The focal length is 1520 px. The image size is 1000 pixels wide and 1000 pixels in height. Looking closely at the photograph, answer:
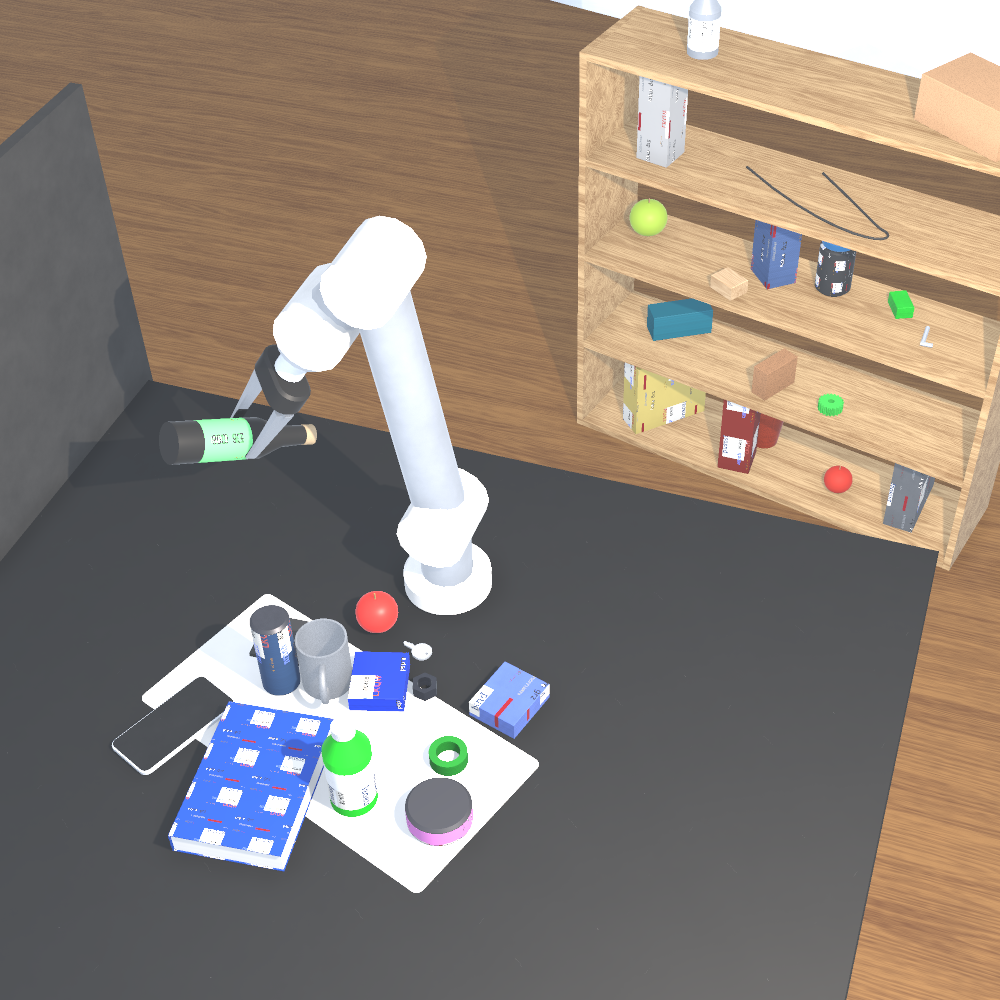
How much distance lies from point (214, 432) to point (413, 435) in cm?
30.9

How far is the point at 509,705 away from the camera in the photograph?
79.79 inches

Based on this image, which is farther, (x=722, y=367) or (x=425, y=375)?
(x=722, y=367)

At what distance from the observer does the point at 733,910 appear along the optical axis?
182.7 cm

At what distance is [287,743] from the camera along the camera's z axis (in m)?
1.985

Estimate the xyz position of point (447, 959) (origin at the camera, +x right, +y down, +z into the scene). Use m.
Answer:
(-0.062, 0.542, 1.791)

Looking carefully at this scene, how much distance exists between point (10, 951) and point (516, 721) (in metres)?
0.683

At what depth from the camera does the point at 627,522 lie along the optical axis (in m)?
2.313

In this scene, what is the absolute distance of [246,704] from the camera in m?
2.035

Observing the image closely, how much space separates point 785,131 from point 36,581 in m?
2.884

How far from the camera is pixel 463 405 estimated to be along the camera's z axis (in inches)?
139.85

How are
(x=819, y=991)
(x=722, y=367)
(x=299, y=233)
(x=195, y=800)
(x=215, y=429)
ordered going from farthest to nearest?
(x=299, y=233) > (x=722, y=367) > (x=215, y=429) > (x=195, y=800) > (x=819, y=991)

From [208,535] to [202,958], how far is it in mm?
719

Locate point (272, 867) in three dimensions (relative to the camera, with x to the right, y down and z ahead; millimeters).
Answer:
(-283, 457, 1887)

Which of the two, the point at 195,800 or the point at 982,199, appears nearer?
the point at 195,800

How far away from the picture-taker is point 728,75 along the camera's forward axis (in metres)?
2.777

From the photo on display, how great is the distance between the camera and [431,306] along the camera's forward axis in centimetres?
383.7
